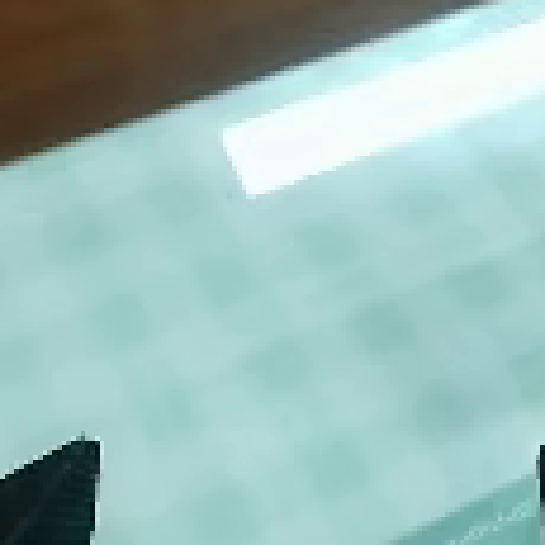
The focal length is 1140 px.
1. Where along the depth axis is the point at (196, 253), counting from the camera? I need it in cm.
That's 77.5 cm.
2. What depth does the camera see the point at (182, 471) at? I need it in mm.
The depth is 686 mm.
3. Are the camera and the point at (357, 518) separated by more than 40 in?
no
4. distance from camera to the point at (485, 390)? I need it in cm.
The camera is 72.2 cm from the point at (485, 390).
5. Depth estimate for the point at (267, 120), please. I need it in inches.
The point at (267, 120) sits about 33.1 in away.
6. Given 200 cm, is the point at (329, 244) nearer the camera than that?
yes
